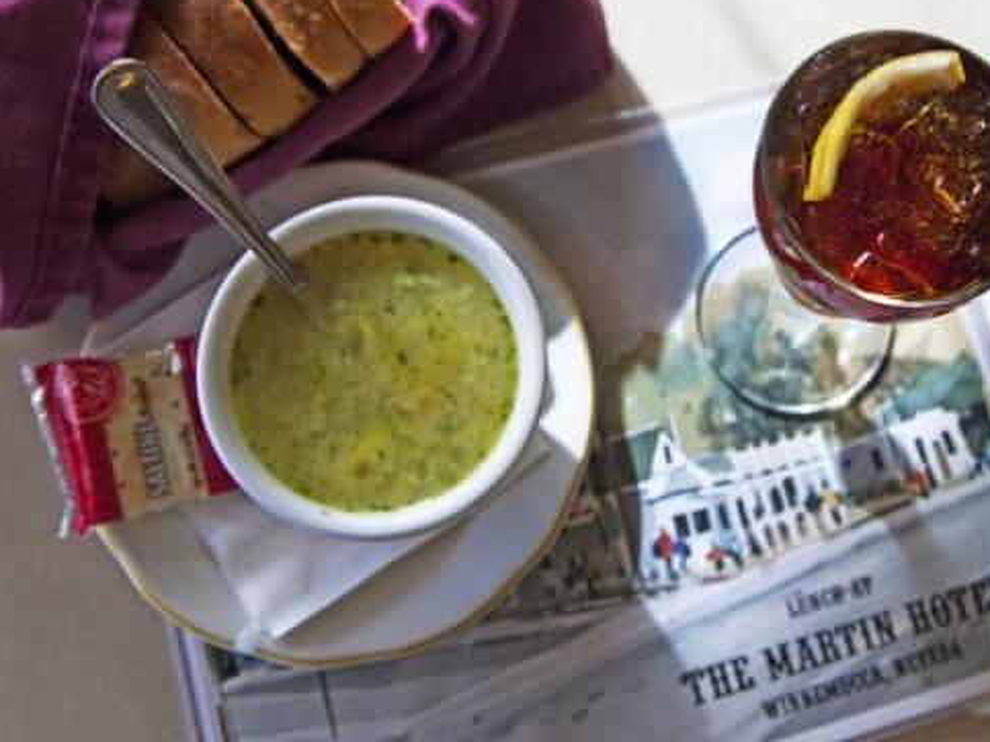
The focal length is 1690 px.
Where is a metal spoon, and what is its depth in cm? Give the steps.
Location: (183, 158)
Edge pixels: (103, 68), (302, 292)
Apparent size = sqrt((302 - 103)^2 + (292 - 68)^2) = 300 px
Actual size: about 8.4 cm
Distance = focal length * actual size / apparent size = 1690 * 8.4 / 300 = 47.3 cm
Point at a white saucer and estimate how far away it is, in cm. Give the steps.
Location: (437, 564)
Edge pixels: (277, 658), (482, 203)
Apparent size = sqrt((482 - 277)^2 + (658 - 203)^2) = 499 px
Actual size: about 16.4 cm
Distance = focal length * actual size / apparent size = 1690 * 16.4 / 499 = 55.5 cm
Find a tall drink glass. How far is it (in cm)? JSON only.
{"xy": [874, 224], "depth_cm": 51.4}
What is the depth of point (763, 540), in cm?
59.1
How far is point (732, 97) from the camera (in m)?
0.609
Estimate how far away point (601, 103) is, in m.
0.615
